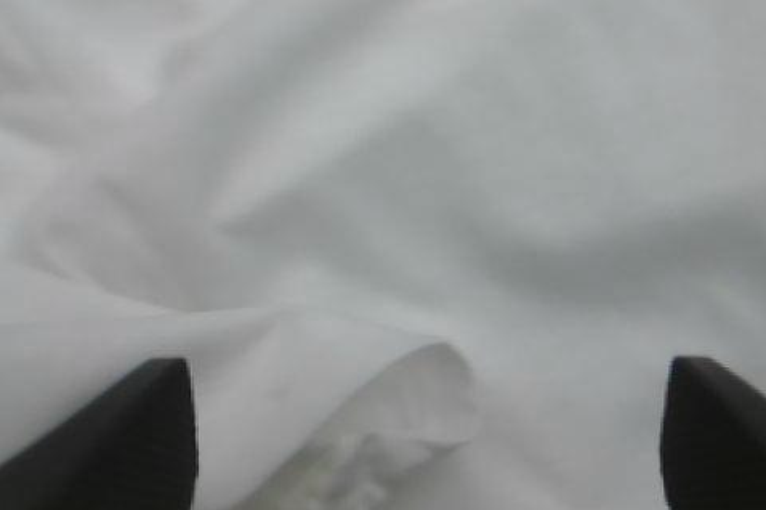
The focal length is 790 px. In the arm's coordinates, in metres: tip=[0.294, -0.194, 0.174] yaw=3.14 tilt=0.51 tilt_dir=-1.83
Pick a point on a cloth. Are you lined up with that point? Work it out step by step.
Cloth: at (308, 127)
Spot straight below the gripper: (387, 370)
Gap right in the image ~ -0.019 m
Gap up in the image ~ 0.064 m
Image right, in the arm's axes = (cos(yaw), sin(yaw)) = (cos(3.14), sin(3.14)) = (-1.000, 0.002)
Image up, in the arm's axes = (-sin(yaw), cos(yaw)) = (-0.002, -1.000)
Move = gap right * image right + gap up * image up = -0.019 * (-1.000, 0.002) + 0.064 * (-0.002, -1.000) = (0.019, -0.064) m
Goal = tip + move = (0.294, -0.194) + (0.019, -0.064) = (0.313, -0.258) m
Length of the move = sqrt(0.019**2 + (-0.064)**2) = 0.067 m
Lined up (within 0.02 m)? 0.067 >= 0.02, so no
